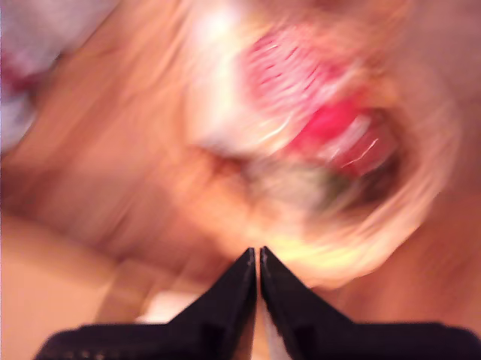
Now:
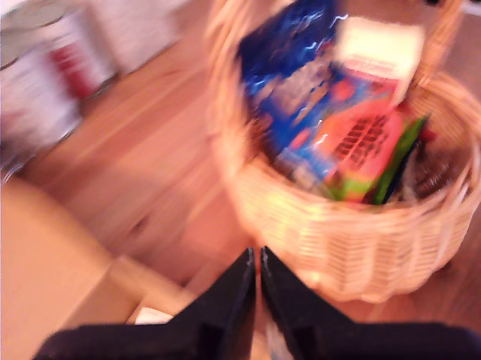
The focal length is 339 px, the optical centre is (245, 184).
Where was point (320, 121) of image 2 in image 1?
moved
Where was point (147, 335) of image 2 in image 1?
on the gripper
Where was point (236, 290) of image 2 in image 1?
on the gripper
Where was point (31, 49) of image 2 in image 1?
out of view
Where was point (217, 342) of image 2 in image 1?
on the gripper
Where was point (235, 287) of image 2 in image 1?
on the gripper
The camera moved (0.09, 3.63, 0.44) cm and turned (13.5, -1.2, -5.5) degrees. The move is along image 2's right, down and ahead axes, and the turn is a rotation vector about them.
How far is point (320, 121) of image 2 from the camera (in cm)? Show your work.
Match in image 1: it moved, so can't triangulate
Depth by eye: about 22.4 cm
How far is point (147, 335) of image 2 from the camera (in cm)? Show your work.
Match in image 1: it moves with the camera, so can't triangulate
Depth by eye: about 5.6 cm
